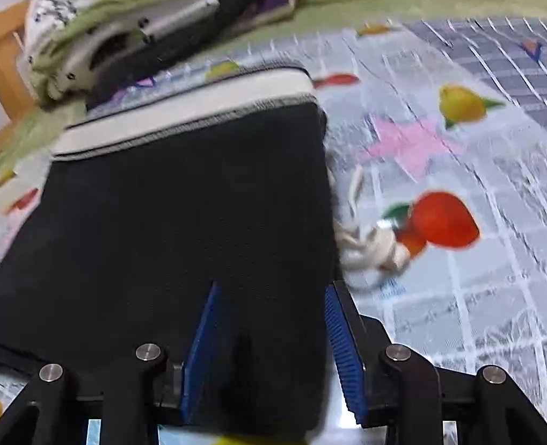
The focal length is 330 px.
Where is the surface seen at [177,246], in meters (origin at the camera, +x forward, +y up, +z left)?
(0.179, -0.014, 0.053)

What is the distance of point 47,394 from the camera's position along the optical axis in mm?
55

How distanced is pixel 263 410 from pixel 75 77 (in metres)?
0.842

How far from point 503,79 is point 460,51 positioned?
95 millimetres

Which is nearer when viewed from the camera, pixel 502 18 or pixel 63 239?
pixel 63 239

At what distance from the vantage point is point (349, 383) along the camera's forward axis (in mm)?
76

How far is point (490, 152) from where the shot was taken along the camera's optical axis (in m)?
0.229

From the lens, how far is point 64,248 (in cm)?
20.8

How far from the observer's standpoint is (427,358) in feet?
0.488

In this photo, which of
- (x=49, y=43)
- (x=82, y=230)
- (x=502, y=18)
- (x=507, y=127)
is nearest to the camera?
(x=82, y=230)

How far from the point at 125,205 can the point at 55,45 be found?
68.5cm

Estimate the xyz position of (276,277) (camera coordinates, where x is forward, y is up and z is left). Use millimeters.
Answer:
(150, -25, -1)

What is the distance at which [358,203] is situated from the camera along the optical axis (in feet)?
0.780

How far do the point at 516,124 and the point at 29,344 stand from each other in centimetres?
42.6

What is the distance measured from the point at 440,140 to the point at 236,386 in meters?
0.250

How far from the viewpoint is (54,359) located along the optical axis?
0.481ft

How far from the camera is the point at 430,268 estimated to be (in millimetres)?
184

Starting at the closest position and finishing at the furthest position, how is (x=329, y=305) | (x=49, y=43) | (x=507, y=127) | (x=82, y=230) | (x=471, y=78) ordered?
(x=329, y=305) → (x=82, y=230) → (x=507, y=127) → (x=471, y=78) → (x=49, y=43)

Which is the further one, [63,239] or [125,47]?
[125,47]

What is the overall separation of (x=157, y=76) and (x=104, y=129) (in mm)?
365

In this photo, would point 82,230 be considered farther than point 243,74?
No

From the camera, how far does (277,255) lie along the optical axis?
16.6 cm

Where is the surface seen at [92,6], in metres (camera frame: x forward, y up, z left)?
(0.538, 0.473, 0.402)
